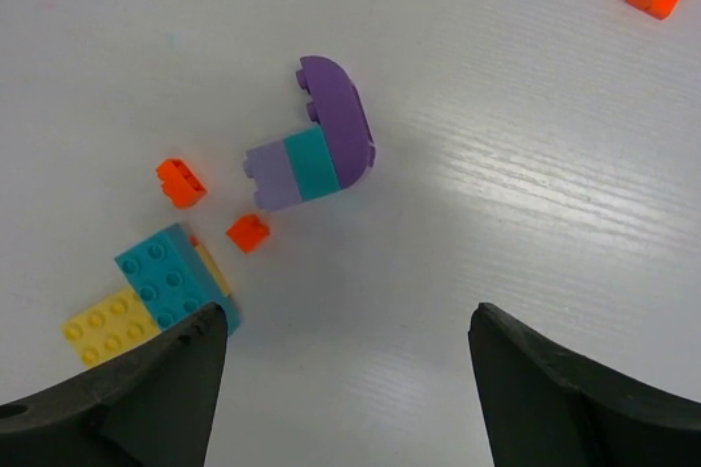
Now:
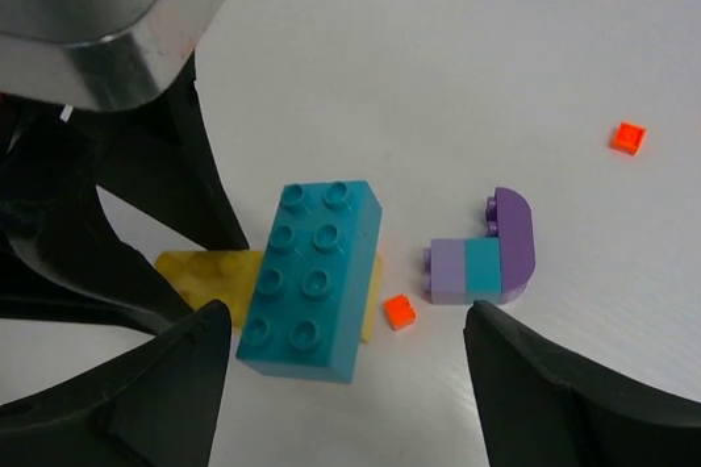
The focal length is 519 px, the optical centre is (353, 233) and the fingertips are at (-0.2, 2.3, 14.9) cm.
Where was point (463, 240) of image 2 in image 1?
[282, 139]
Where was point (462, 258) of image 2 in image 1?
[287, 161]
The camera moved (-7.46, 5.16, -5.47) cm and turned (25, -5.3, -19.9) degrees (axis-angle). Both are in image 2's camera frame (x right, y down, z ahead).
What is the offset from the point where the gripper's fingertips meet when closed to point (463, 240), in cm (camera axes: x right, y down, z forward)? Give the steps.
Match in image 1: (282, 139)
Lens distortion: small
Without the rotation = (282, 139) rotated by (-25, 5.3, 19.9) degrees = (326, 354)
Disparity in x = 326 - 463 = -137 px
Pixels from centre = 326 - 353 = -27 px
Depth = (focal length × move right - pixels from centre × move ahead) / disparity = (519 × (-7.46) - (-27) × (-5.47)) / (-137) = (-3871.74 - 147.69) / (-137) = -4019.43 / (-137) = 29.3 cm
Right of the camera = (x - centre x) × depth / focal length = (463 - 353) × 29.3 / 519 = 6.2 cm
Down from the camera = (y - centre y) × depth / focal length = (240 - 233) × 29.3 / 519 = 0.4 cm
Offset = (right, down, depth) - fingertips = (6.2, 0.4, 29.3) - (-0.2, 2.3, 14.9) = (6.4, -1.9, 14.4) cm
Between the fingers? no
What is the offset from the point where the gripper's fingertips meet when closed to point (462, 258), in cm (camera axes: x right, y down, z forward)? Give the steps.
Match in image 1: (287, 161)
Lens distortion: small
Without the rotation = (287, 161) rotated by (-25, 5.3, 19.9) degrees = (323, 377)
Disparity in x = 323 - 462 = -139 px
Pixels from centre = 323 - 353 = -30 px
Depth = (focal length × move right - pixels from centre × move ahead) / disparity = (519 × (-7.46) - (-30) × (-5.47)) / (-139) = (-3871.74 - 164.1) / (-139) = -4035.84 / (-139) = 29.0 cm
Right of the camera = (x - centre x) × depth / focal length = (462 - 353) × 29.0 / 519 = 6.1 cm
Down from the camera = (y - centre y) × depth / focal length = (258 - 233) × 29.0 / 519 = 1.4 cm
Offset = (right, down, depth) - fingertips = (6.1, 1.4, 29.0) - (-0.2, 2.3, 14.9) = (6.3, -0.9, 14.1) cm
Between the fingers? no
